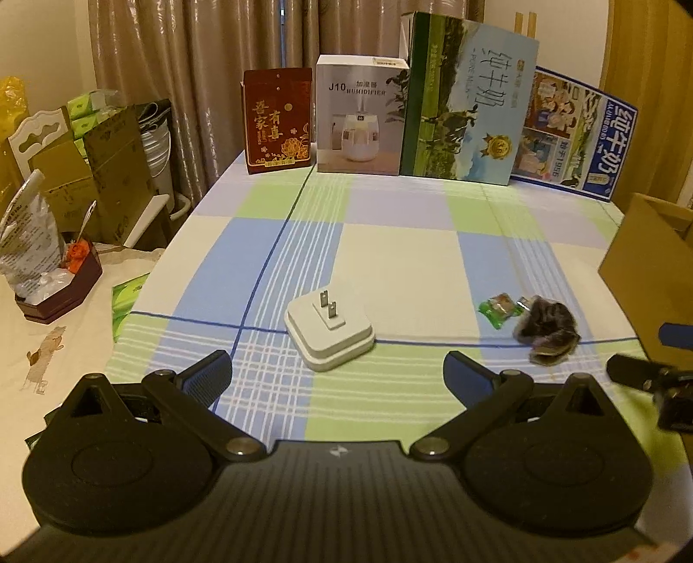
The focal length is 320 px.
The white plug-in charger: how wide? Reply in plain English.
Answer: It measures about 0.062 meters.
What depth would a depth sensor at the camera report for the brown cardboard box at (119,180)? Reply in plain English.
Answer: It's about 0.878 meters away.
